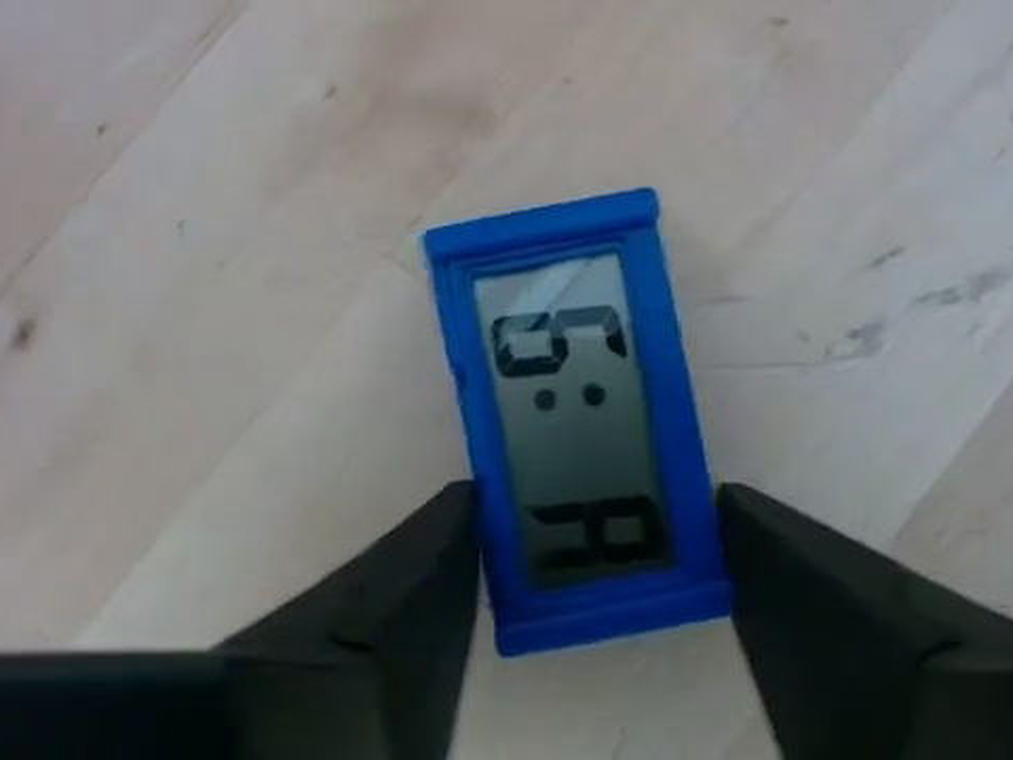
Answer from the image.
[request] I'd like to know the width of the blue digital clock at pixel 558,315. Give it in cm.
[reply] approximately 3.1 centimetres
[request] Please tell me how long the blue digital clock at pixel 558,315 is. Give it in cm.
[reply] approximately 5.9 centimetres
